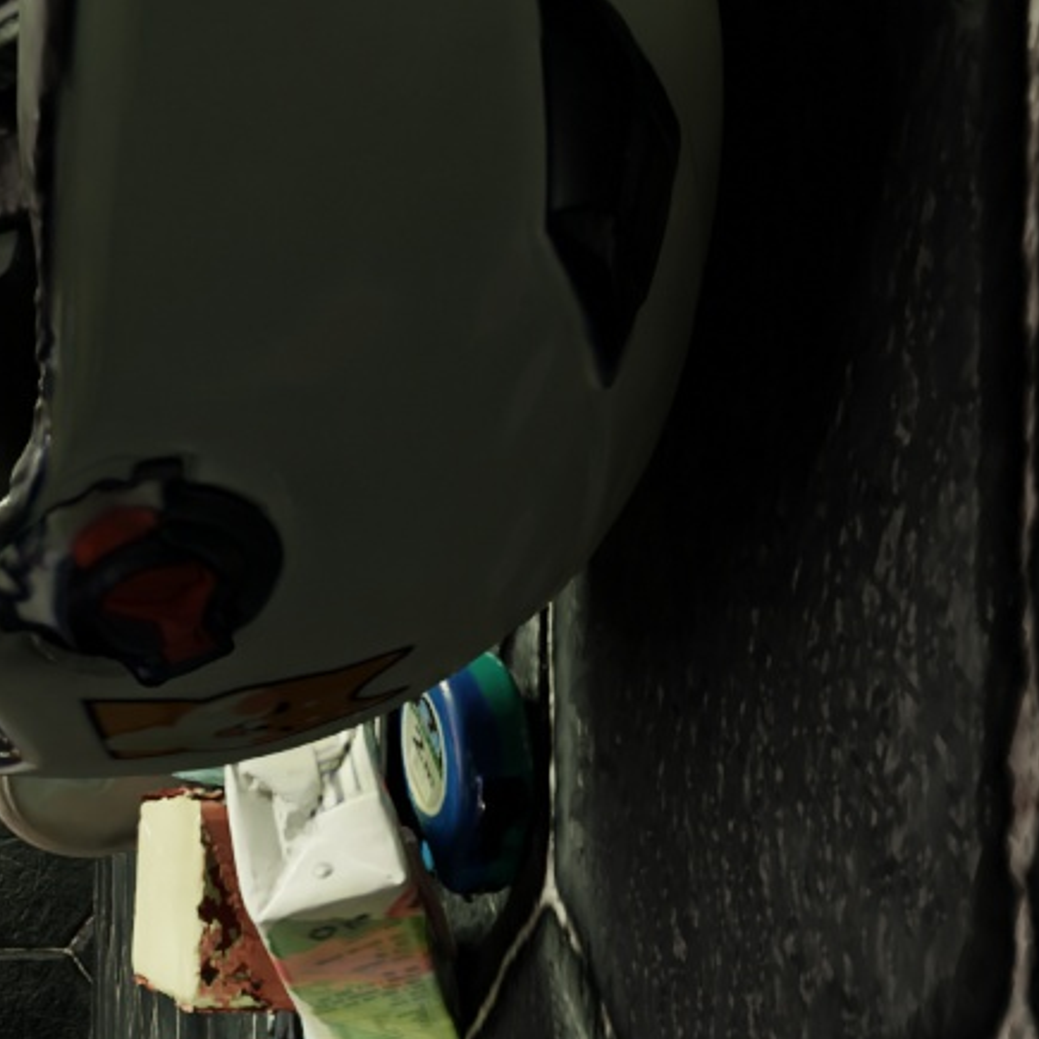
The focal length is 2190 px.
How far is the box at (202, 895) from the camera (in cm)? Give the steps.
Edges: (150, 799), (220, 1012)
True size ~ 9.0 cm
Size in the image = sqrt((220 - 150)**2 + (1012 - 799)**2) = 224 px
Depth = focal length * true size / size in the image = 2190 * 9.0 / 224 = 88.0 cm
